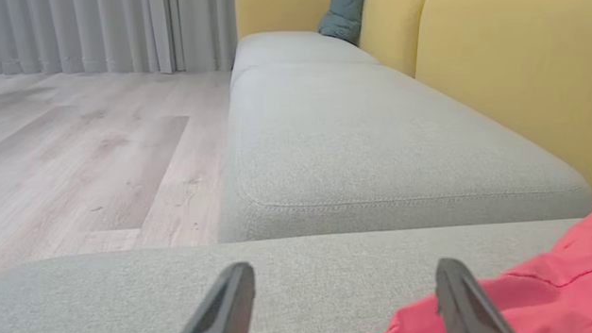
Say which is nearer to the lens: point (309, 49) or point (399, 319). point (399, 319)
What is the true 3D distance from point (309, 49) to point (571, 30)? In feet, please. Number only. 4.1
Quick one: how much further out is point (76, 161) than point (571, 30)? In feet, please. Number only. 3.3
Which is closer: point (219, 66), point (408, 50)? point (408, 50)
